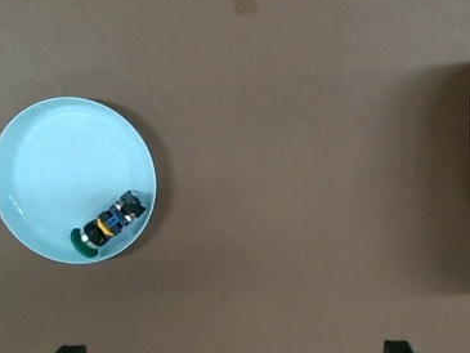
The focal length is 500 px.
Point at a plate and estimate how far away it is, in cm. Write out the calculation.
Location: (67, 156)
Edge pixels: (12, 120), (133, 241)
Span in pixels = sqrt((133 - 12)^2 + (241 - 120)^2) = 171 px
Physical span: about 18.5 cm
Distance from the camera = focal length * physical span / span in pixels = 500 * 18.5 / 171 = 54.1 cm
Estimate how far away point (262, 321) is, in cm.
57.6
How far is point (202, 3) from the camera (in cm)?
53.0
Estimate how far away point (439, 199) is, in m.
0.548
